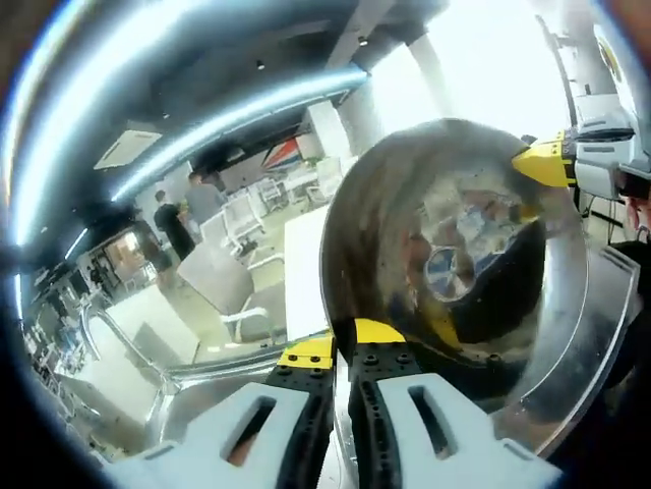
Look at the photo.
### Does the curved sink at column 209, row 392 lie farther from the camera than pixel column 452, row 124? True or false?
True

### Pixel column 386, row 397 further away than pixel column 175, row 129? True or false?
False

### What is the distance between pixel column 439, row 89 and the curved sink at column 209, row 392, measured point to point in meters?
4.15 m

### What's the distance from my viewpoint to pixel column 182, row 256 in meters?
2.97 m

### What is the depth value of pixel column 152, row 174 in meters?
3.33 m

### Between pixel column 439, row 89 and pixel column 153, row 288, which is at greater depth?
Pixel column 439, row 89

